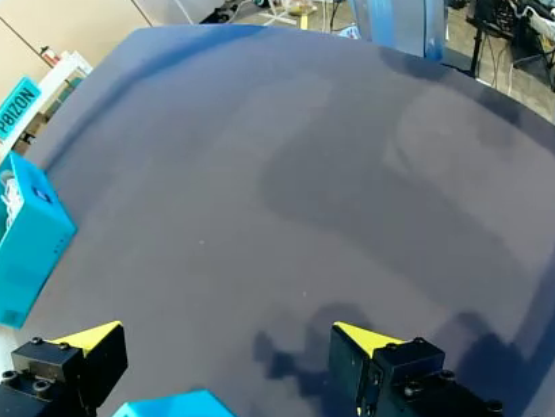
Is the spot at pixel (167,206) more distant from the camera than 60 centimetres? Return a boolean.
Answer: False
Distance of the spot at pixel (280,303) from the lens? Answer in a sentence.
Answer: The estimated depth of the spot at pixel (280,303) from the camera is 32.6 centimetres.
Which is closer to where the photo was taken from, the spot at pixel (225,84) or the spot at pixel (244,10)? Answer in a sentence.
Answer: Between the spot at pixel (225,84) and the spot at pixel (244,10), the one closer to the camera is the spot at pixel (225,84).
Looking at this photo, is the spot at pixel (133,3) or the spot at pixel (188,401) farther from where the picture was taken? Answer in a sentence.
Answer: Of the two, the spot at pixel (133,3) and the spot at pixel (188,401), the farther is the spot at pixel (133,3).
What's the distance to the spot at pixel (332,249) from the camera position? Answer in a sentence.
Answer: The camera is separated from the spot at pixel (332,249) by 34.1 centimetres.
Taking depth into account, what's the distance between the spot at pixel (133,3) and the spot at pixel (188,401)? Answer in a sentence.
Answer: Between the spot at pixel (133,3) and the spot at pixel (188,401), the distance is 248.1 centimetres.
